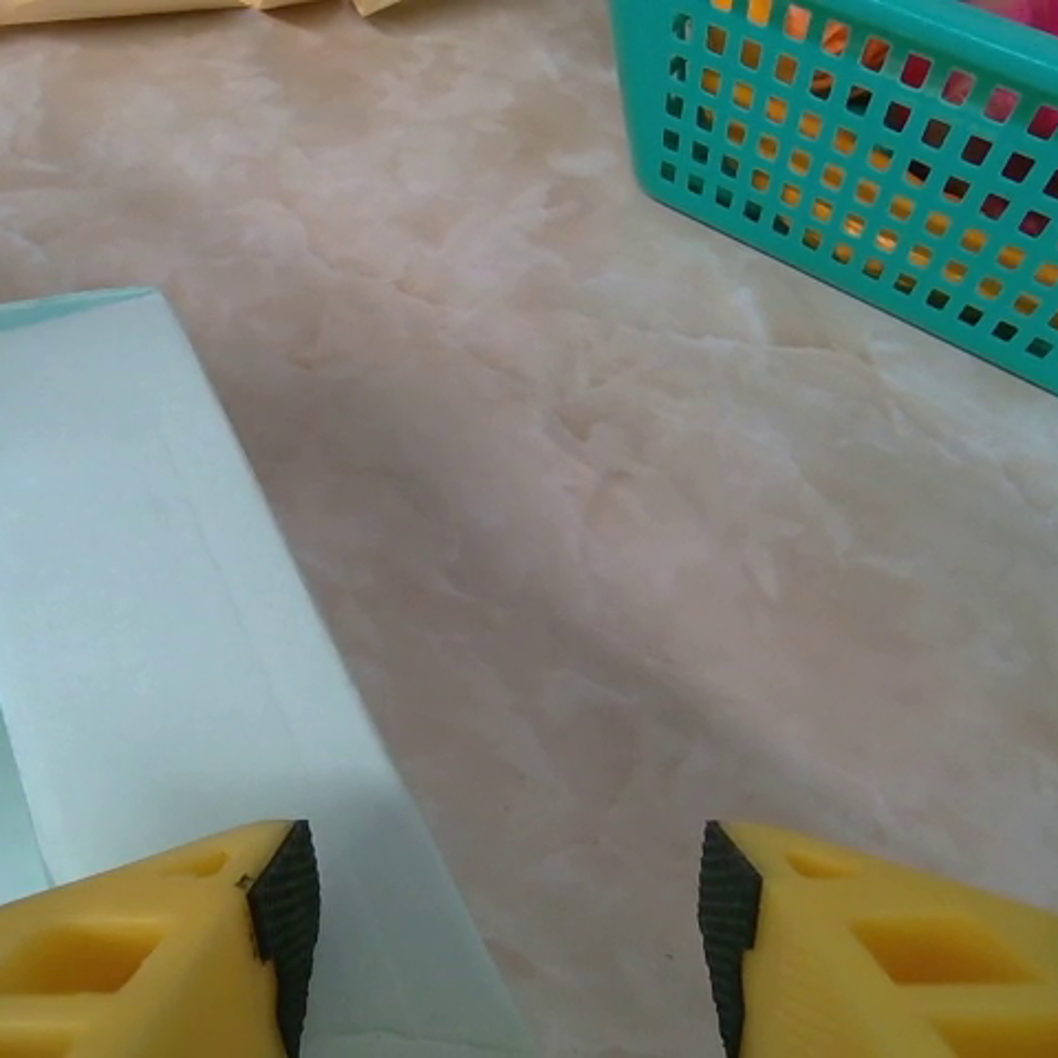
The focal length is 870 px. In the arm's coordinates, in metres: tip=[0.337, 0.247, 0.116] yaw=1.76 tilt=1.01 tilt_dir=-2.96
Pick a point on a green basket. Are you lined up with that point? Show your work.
Green basket: pixel (986, 177)
Going straight down, the gripper lands at: (501, 972)
Gap right in the image ≈ 0.121 m
Gap up in the image ≈ 0.171 m
Image right, in the arm's axes = (cos(yaw), sin(yaw)) = (cos(1.76), sin(1.76)) = (-0.188, 0.982)
Image up, in the arm's axes = (-sin(yaw), cos(yaw)) = (-0.982, -0.188)
Move = gap right * image right + gap up * image up = 0.121 * (-0.188, 0.982) + 0.171 * (-0.982, -0.188) = (-0.191, 0.087) m
Goal = tip + move = (0.337, 0.247) + (-0.191, 0.087) = (0.146, 0.334) m
Distance to move = sqrt((-0.191)^2 + 0.087^2) = 0.210 m
Lined up (within 0.02 m)? 0.210 >= 0.02, so no
